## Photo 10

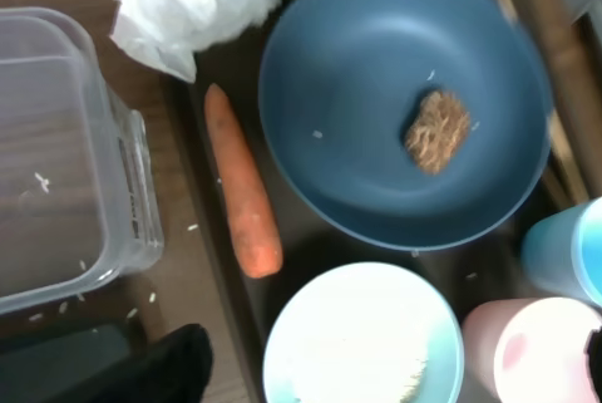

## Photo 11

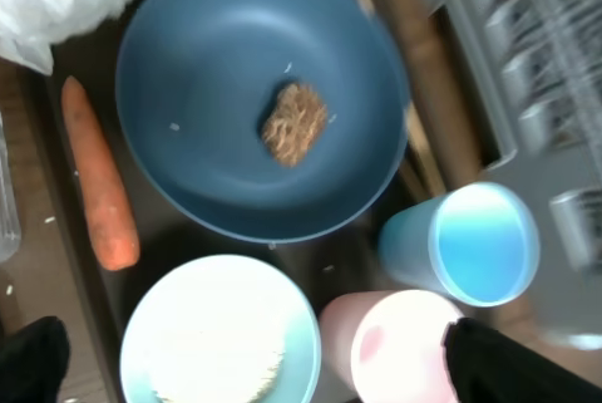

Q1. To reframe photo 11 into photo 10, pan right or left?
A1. left

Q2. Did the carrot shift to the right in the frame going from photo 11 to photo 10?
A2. yes

